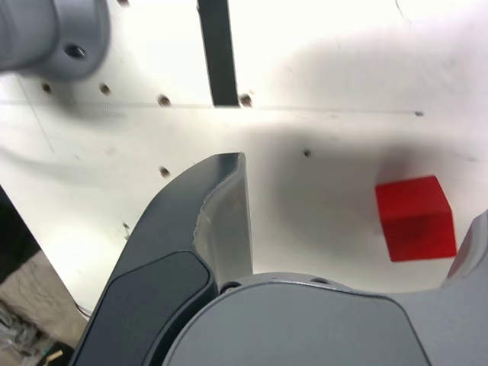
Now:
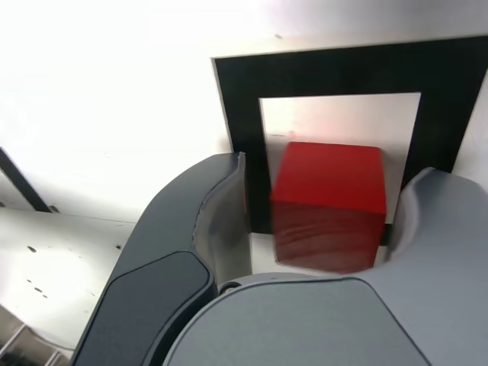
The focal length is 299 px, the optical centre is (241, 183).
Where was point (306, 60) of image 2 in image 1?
out of view
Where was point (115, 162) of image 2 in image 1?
[393, 14]
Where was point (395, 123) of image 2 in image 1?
out of view
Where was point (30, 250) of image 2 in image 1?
[161, 174]
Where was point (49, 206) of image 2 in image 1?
[241, 96]
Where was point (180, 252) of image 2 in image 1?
on the gripper
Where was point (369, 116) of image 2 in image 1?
out of view
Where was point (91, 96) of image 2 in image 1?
out of view
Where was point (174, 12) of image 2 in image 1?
out of view
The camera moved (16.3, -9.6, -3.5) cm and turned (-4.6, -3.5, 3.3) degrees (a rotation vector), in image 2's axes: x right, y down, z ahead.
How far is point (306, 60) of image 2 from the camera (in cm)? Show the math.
Same point in image 1: out of view, so can't triangulate
Depth by eye: about 11.3 cm
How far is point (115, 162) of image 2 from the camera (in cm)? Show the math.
Same point in image 1: (393, 14)
Lens distortion: small
Corrected for the turn = (393, 14) rotated by (4.6, 3.5, -3.3) degrees = (414, -36)
Shift in x = 414 - 115 = 299 px
Pixels from centre = 414 - 241 = 173 px
Depth = (focal length * move right - pixels from centre * move ahead) / shift = (299 * 16.3 - 173 * (-3.5)) / 299 = (4873.7 - (-605.5)) / 299 = 5479.2 / 299 = 18.3 cm
